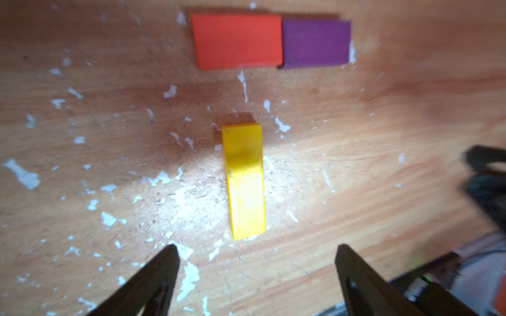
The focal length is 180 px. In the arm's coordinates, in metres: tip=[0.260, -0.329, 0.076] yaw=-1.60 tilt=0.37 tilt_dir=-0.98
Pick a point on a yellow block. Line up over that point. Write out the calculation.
Yellow block: pixel (244, 181)
Spot straight below the gripper: (235, 203)
Offset right in the image ≈ 0.008 m
Offset up in the image ≈ 0.017 m
Image right, in the arm's axes = (cos(yaw), sin(yaw)) = (cos(-1.60), sin(-1.60)) = (-0.029, -1.000)
Image up, in the arm's axes = (-sin(yaw), cos(yaw)) = (1.000, -0.029)
Move = offset right × image right + offset up × image up = 0.008 × (-0.029, -1.000) + 0.017 × (1.000, -0.029) = (0.017, -0.008) m
Target = tip + move = (0.260, -0.329) + (0.017, -0.008) = (0.277, -0.337) m
Length of the move = √(0.017² + (-0.008)²) = 0.019 m
Lined up to begin with (within 0.02 m)? 0.019 < 0.02, so yes
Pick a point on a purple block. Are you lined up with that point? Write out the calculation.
Purple block: pixel (316, 44)
Spot straight below the gripper: (235, 203)
Offset right in the image ≈ 0.067 m
Offset up in the image ≈ 0.114 m
Image right, in the arm's axes = (cos(yaw), sin(yaw)) = (cos(-1.60), sin(-1.60)) = (-0.029, -1.000)
Image up, in the arm's axes = (-sin(yaw), cos(yaw)) = (1.000, -0.029)
Move = offset right × image right + offset up × image up = 0.067 × (-0.029, -1.000) + 0.114 × (1.000, -0.029) = (0.112, -0.070) m
Target = tip + move = (0.260, -0.329) + (0.112, -0.070) = (0.372, -0.399) m
Length of the move = √(0.112² + (-0.070)²) = 0.132 m
Lined up (within 0.02 m)? 0.132 ≥ 0.02, so no
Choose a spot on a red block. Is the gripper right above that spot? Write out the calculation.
Red block: pixel (236, 41)
Spot straight below the gripper: (235, 203)
Offset right in the image ≈ 0.005 m
Offset up in the image ≈ 0.110 m
Image right, in the arm's axes = (cos(yaw), sin(yaw)) = (cos(-1.60), sin(-1.60)) = (-0.029, -1.000)
Image up, in the arm's axes = (-sin(yaw), cos(yaw)) = (1.000, -0.029)
Move = offset right × image right + offset up × image up = 0.005 × (-0.029, -1.000) + 0.110 × (1.000, -0.029) = (0.110, -0.008) m
Target = tip + move = (0.260, -0.329) + (0.110, -0.008) = (0.370, -0.337) m
Length of the move = √(0.110² + (-0.008)²) = 0.110 m
Lined up (within 0.02 m)? 0.110 ≥ 0.02, so no
